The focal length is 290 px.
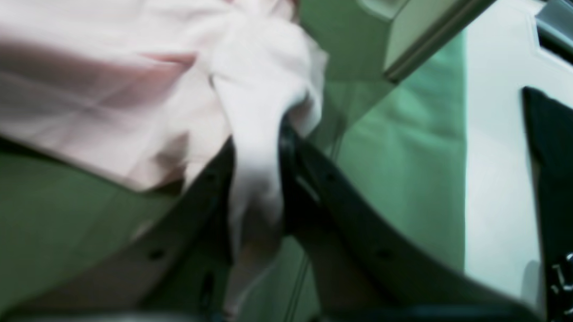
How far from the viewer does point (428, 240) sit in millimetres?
318

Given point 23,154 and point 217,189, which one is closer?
point 217,189

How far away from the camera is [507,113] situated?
42.3 cm

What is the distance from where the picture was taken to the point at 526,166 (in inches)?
15.72

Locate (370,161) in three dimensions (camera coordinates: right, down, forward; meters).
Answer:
(0.093, 0.000, 0.328)

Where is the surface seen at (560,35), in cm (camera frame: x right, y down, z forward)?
(50.7, -23.4, 54.6)

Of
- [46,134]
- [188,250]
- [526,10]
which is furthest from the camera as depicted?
[526,10]

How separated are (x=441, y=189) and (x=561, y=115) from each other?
28.9cm

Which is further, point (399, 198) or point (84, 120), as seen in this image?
point (399, 198)

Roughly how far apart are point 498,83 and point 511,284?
280 millimetres

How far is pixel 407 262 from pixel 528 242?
41.1 cm

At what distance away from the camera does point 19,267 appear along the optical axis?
8.17 inches

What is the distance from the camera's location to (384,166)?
1.085 ft

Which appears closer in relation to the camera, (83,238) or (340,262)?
(340,262)

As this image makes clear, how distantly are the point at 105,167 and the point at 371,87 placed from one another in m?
0.299

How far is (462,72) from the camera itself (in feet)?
1.363

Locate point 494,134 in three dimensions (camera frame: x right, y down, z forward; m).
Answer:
(0.278, -0.036, 0.399)

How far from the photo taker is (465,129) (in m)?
0.383

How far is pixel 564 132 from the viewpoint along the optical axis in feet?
1.470

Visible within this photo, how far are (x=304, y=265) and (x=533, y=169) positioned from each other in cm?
35.2

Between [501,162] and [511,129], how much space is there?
6.2cm

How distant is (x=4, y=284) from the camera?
0.663 ft

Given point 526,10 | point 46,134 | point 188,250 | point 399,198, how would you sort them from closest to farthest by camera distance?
1. point 188,250
2. point 46,134
3. point 399,198
4. point 526,10
